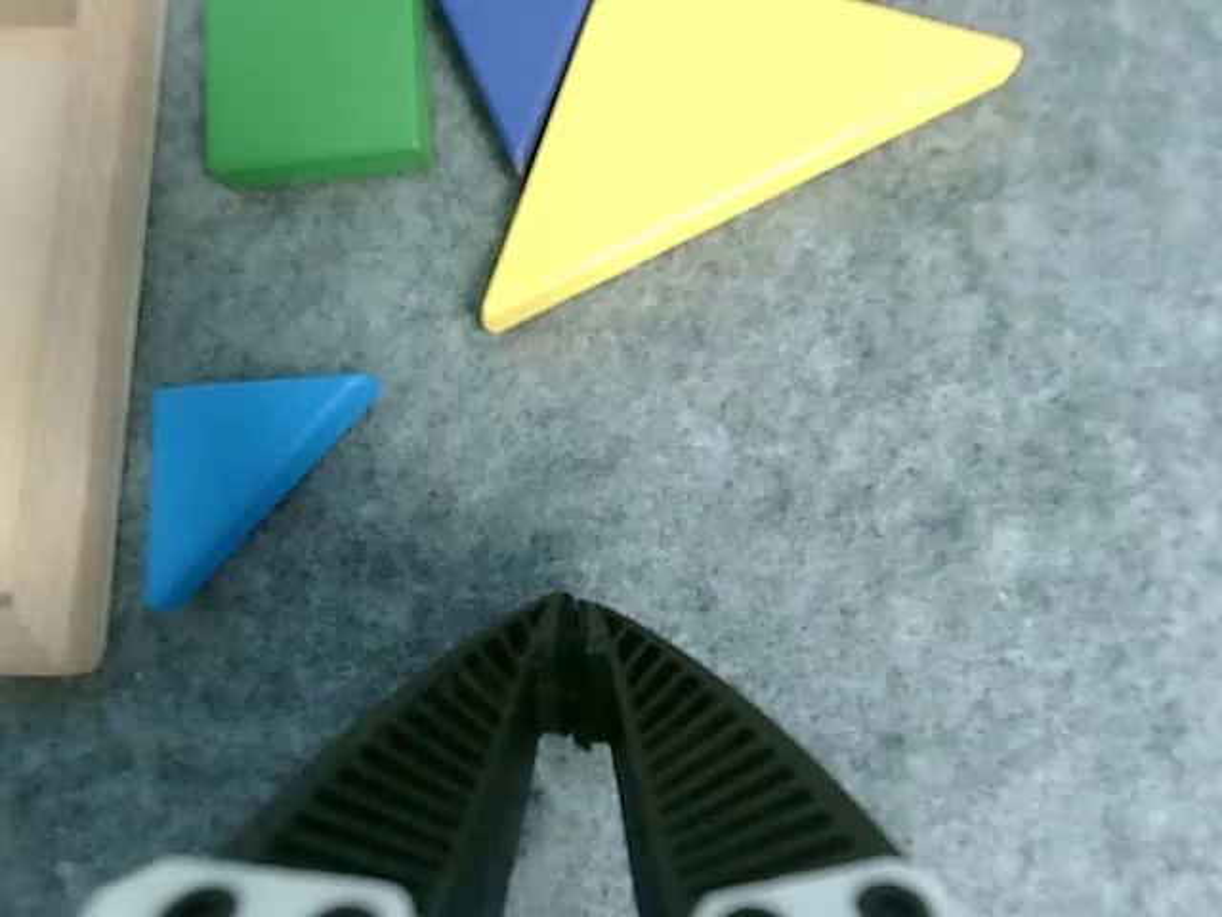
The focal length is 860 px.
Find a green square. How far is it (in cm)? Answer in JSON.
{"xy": [316, 85], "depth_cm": 14.1}
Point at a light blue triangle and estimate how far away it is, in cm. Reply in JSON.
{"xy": [235, 444], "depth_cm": 13.4}
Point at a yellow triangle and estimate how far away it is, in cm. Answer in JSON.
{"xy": [697, 106], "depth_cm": 14.0}
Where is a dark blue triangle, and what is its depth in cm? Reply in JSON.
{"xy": [516, 46], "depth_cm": 14.3}
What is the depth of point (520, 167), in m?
0.143
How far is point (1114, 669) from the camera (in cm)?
13.3
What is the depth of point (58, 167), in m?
0.147
